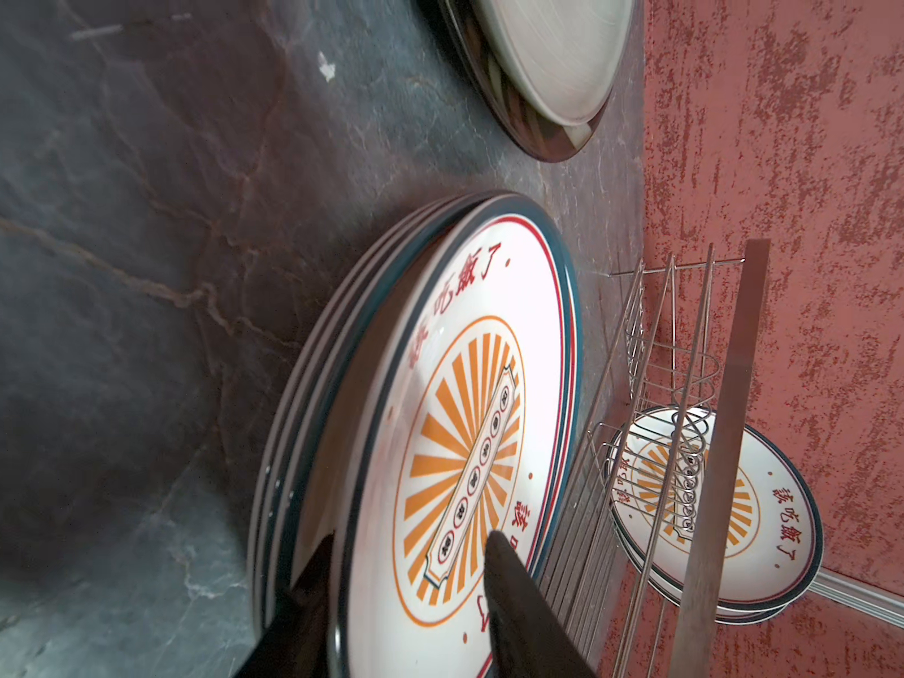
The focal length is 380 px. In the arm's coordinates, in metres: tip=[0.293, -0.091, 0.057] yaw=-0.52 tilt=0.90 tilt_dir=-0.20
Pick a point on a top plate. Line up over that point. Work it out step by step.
Top plate: at (463, 422)
Where the gripper would land: (371, 531)
Gap right in the image ≈ 0.056 m
Gap up in the image ≈ 0.008 m
Image right, in the arm's axes = (cos(yaw), sin(yaw)) = (cos(-0.52), sin(-0.52)) = (0.868, -0.497)
Image up, in the arm's axes = (-sin(yaw), cos(yaw)) = (0.497, 0.868)
Move = gap right · image right + gap up · image up = 0.056 · (0.868, -0.497) + 0.008 · (0.497, 0.868) = (0.053, -0.021) m
Goal = tip + move = (0.293, -0.091) + (0.053, -0.021) = (0.346, -0.112) m
Distance to move = √(0.053² + (-0.021)²) = 0.057 m
Lined up before moving (within 0.02 m)? 0.057 ≥ 0.02, so no
